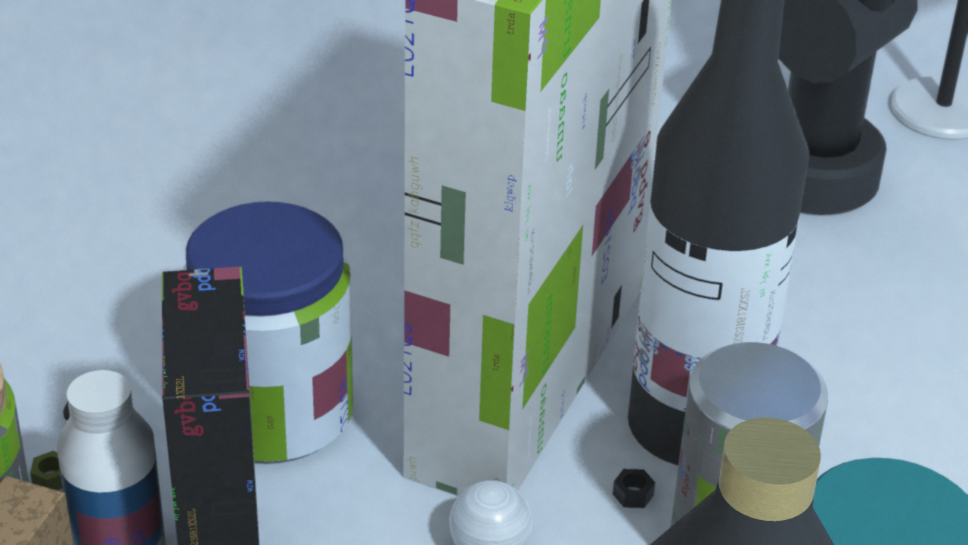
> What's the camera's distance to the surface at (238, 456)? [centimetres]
84.2 centimetres
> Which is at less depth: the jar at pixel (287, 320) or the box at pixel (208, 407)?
the box
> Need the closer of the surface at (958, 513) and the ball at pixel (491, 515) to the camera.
the surface at (958, 513)
